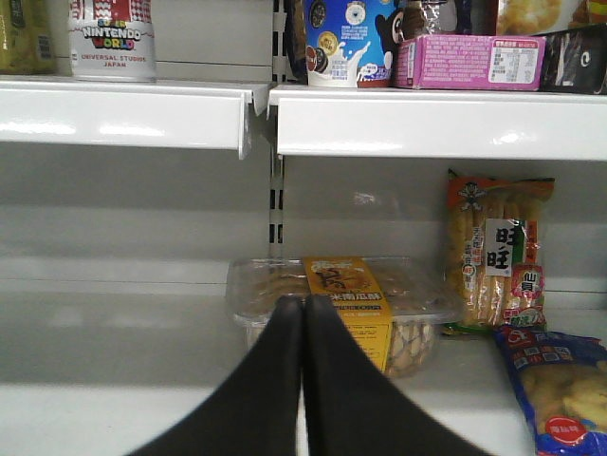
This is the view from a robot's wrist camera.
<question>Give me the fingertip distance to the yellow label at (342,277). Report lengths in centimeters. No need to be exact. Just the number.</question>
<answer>39</answer>
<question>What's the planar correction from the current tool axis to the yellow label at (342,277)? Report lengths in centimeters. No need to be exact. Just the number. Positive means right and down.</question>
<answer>(4, 18)</answer>
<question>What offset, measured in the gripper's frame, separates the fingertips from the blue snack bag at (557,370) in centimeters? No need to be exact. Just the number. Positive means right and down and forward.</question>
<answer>(24, 23, 27)</answer>
